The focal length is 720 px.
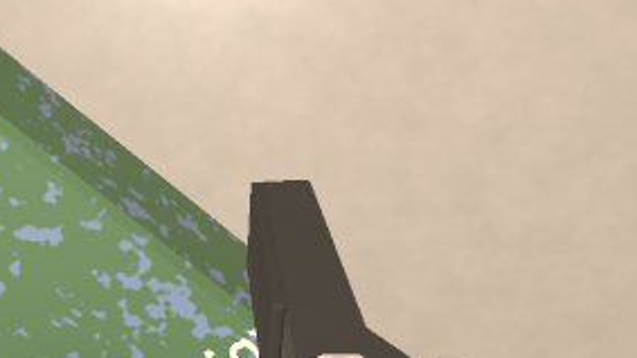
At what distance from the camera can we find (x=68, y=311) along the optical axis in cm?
16.7

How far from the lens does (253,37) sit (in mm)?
983

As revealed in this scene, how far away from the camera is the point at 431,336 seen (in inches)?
48.36

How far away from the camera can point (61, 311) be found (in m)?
0.17

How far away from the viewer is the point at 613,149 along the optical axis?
1.09 m

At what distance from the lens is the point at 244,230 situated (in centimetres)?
112.3

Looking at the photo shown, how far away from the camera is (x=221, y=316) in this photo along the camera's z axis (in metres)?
0.17

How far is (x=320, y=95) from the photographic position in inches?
40.54

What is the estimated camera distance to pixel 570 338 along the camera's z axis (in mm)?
1241
